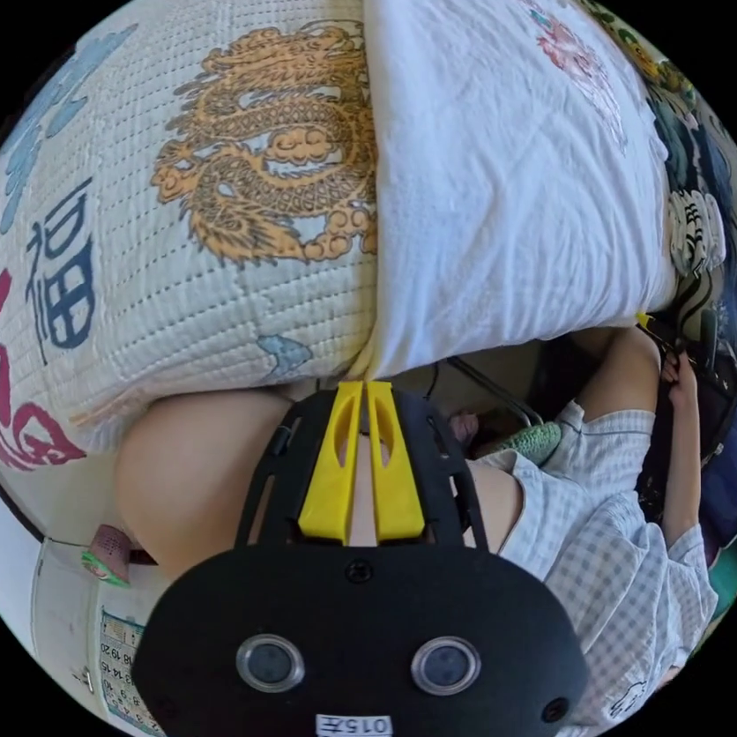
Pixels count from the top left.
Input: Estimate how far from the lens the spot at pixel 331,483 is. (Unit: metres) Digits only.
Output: 0.071
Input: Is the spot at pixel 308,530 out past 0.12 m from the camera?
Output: nope
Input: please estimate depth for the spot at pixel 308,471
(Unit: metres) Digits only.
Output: 0.075
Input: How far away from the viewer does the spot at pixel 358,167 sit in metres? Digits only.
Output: 0.114
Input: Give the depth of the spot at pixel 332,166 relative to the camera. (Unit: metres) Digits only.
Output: 0.110
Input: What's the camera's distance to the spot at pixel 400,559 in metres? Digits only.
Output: 0.046
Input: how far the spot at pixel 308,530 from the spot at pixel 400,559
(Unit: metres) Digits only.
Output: 0.027
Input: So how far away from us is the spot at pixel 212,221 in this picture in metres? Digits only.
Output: 0.100
